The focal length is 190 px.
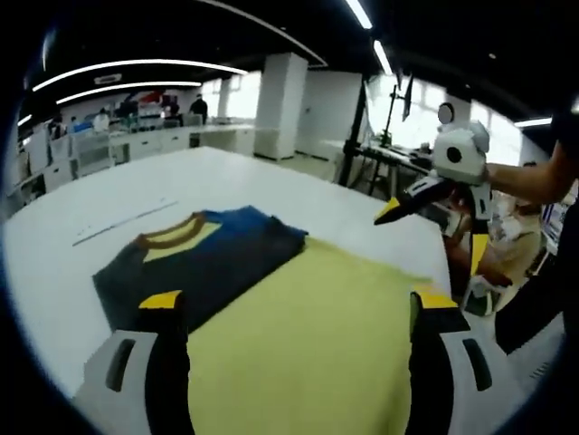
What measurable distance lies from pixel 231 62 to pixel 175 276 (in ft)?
19.735

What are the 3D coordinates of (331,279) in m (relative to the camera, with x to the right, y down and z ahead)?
(0.047, 0.092, 0.253)

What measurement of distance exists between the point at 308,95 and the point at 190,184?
5125 millimetres

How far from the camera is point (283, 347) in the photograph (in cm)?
15.5

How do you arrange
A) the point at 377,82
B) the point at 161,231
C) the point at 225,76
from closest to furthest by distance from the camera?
the point at 161,231 → the point at 377,82 → the point at 225,76

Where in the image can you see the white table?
[81, 272]

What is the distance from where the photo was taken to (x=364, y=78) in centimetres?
61.2

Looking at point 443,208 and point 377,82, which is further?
point 377,82

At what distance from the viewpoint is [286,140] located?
169.67 inches

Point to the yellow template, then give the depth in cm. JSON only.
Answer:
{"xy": [308, 344], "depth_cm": 16.1}

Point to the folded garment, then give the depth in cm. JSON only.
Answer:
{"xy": [204, 263], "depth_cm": 23.3}

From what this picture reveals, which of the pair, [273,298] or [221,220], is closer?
[273,298]

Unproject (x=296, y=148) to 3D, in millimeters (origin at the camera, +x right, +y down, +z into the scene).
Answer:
(-40, -1778, 5099)

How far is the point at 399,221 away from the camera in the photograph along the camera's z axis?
1.498 ft

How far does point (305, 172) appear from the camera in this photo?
140.25 inches

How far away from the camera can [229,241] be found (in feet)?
0.934

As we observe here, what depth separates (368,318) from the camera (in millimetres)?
196

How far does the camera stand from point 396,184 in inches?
69.59

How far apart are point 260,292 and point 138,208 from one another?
34.2 centimetres

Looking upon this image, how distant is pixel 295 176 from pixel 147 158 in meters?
0.716
